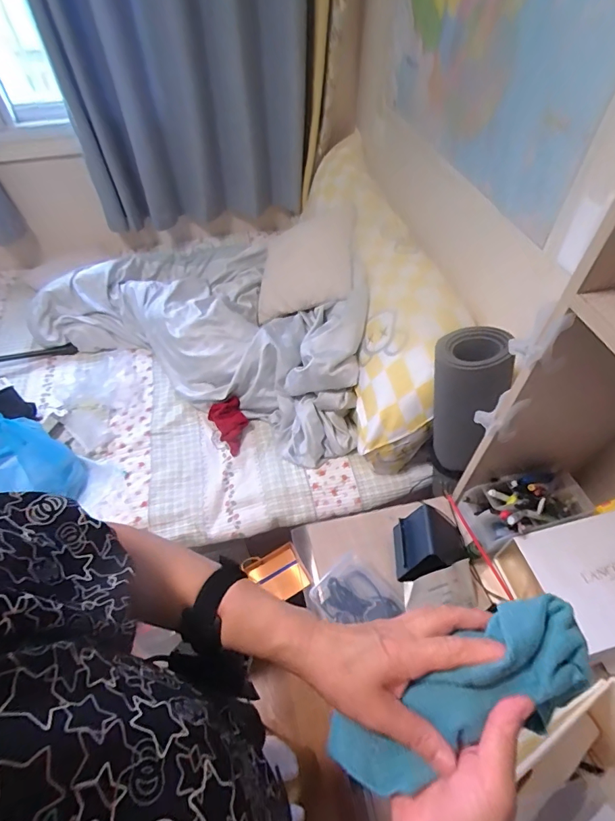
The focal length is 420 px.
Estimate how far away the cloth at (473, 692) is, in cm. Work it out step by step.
Endpoints: (350, 777), (579, 627)
Physical span ≈ 19.9 cm
Span in pixels = √((579 - 350)² + (777 - 627)²) = 274 px
Depth = focal length × physical span / span in pixels = 420 × 19.9 / 274 = 30.5 cm
